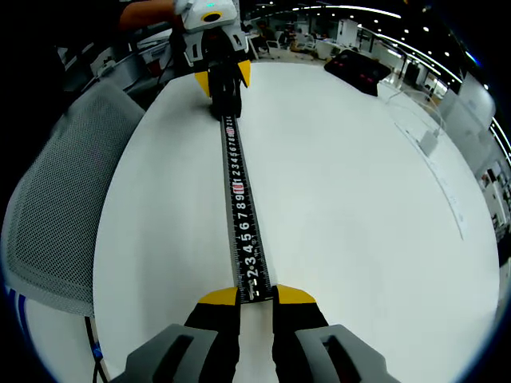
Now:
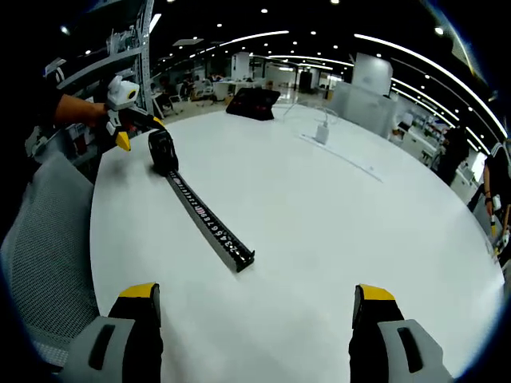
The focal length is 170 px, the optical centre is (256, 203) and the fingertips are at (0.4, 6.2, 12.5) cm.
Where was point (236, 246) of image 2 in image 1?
[258, 270]
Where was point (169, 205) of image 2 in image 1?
[210, 159]
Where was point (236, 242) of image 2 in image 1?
[261, 265]
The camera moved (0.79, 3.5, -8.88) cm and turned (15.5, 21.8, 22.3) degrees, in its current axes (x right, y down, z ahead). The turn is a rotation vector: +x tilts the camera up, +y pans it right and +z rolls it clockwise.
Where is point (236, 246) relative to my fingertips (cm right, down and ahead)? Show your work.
Same point in image 1: (258, 270)
Lens distortion: small
With the camera's turn undone = (258, 270) rotated by (-15.5, -21.8, -22.3) degrees = (229, 341)
Shift in y = 341 - 246 = 95 px
Pixels from centre = 341 - 203 = 138 px
Depth = (focal length * move down - pixels from centre * move ahead) / shift = (170 * 3.5 - 138 * (-8.88)) / 95 = (595 - (-1225.44)) / 95 = 1820.44 / 95 = 19.2 cm
Right of the camera = (x - centre x) * depth / focal length = (236 - 256) * 19.2 / 170 = -2.3 cm
Down from the camera = (y - centre y) * depth / focal length = (246 - 203) * 19.2 / 170 = 4.9 cm
From the fingertips = (right, down, depth) - fingertips = (-2.3, 4.9, 19.2) - (0.4, 6.2, 12.5) = (-2.7, -1.3, 6.7) cm
Would closing now pinch that exact spot? no
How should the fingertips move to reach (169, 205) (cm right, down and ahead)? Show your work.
Same point in image 1: (210, 159)
Lens distortion: too large to triangulate
Depth: about 24.8 cm
Right of the camera: about -14.1 cm
Down from the camera: about 0.3 cm
From the fingertips = (right, down, depth) - fingertips = (-14.1, 0.3, 24.8) - (0.4, 6.2, 12.5) = (-14.5, -5.9, 12.3) cm
Would closing now pinch that exact spot? no
